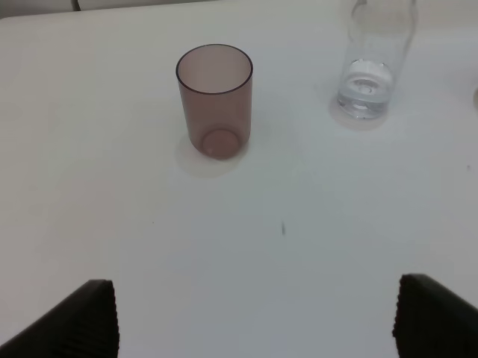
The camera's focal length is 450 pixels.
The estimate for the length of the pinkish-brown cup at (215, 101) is 0.113 m.
